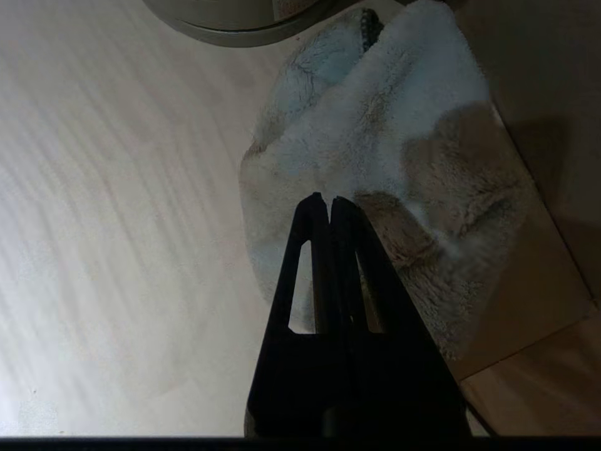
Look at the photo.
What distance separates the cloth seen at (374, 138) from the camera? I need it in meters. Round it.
0.16m
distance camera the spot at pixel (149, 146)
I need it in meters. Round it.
0.24m
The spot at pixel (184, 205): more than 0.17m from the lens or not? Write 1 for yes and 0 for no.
1
